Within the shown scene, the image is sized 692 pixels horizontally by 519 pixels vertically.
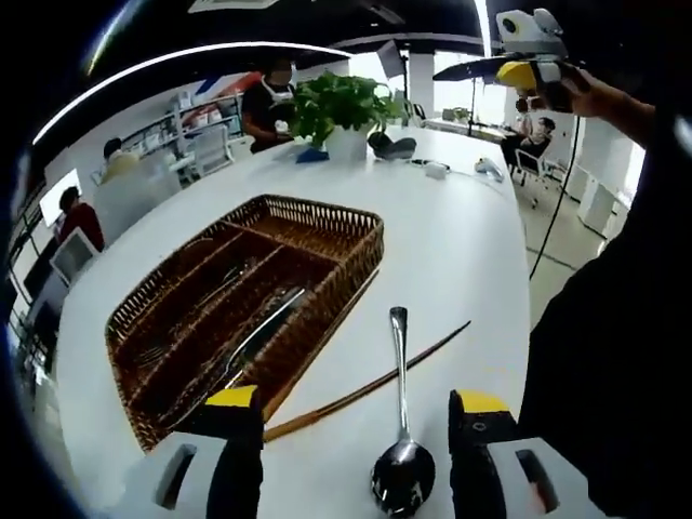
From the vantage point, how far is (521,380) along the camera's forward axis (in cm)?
16.5

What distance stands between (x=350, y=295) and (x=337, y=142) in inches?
23.51

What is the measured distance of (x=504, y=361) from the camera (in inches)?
7.19

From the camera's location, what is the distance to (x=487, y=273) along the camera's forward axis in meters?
0.273

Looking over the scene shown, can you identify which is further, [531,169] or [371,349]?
[531,169]

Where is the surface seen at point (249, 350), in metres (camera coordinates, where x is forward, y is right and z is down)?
(0.200, -0.109, 0.069)

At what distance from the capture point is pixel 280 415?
0.160 m

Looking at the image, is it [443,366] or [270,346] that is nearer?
[270,346]

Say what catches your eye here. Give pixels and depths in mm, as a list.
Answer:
- white counter [454, 249]: 311 mm
- potted plant [341, 114]: 511 mm
- spoon [402, 433]: 148 mm
- wicker tray [324, 216]: 327 mm
- thin brown stick [368, 387]: 177 mm

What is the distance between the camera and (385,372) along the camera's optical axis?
0.620 ft

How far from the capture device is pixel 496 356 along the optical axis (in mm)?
189

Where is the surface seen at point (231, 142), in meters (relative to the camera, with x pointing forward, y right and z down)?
(2.115, -1.575, -1.721)

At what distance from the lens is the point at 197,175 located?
6.617ft

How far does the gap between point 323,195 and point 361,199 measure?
0.088 metres

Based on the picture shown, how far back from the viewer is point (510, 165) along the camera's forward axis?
2325 millimetres

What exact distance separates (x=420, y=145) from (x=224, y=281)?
3.168 ft

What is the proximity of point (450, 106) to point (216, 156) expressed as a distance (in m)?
4.573

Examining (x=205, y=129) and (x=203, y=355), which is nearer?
(x=203, y=355)
